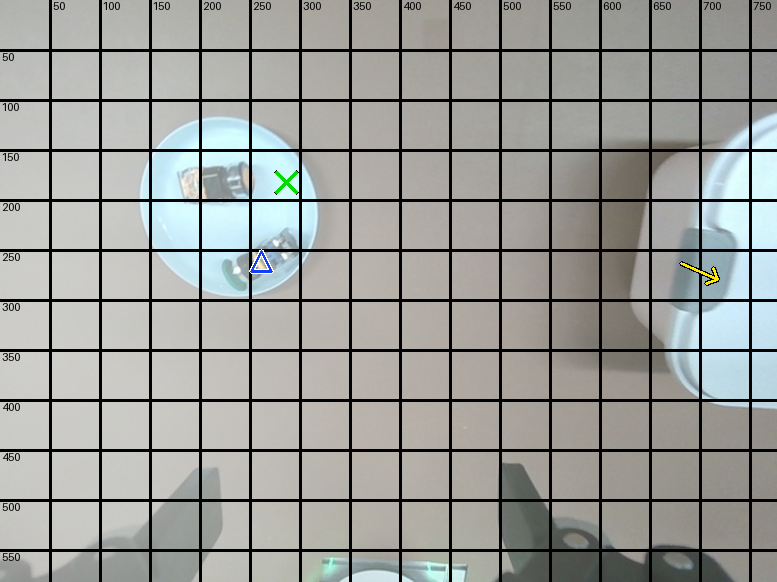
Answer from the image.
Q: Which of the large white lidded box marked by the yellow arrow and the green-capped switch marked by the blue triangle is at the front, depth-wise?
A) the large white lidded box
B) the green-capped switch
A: A
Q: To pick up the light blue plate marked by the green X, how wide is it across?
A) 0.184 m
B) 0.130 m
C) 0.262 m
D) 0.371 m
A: A
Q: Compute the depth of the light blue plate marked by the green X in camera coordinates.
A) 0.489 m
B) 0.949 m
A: A
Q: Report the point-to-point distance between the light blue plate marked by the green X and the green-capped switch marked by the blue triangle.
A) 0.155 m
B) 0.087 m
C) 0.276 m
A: B
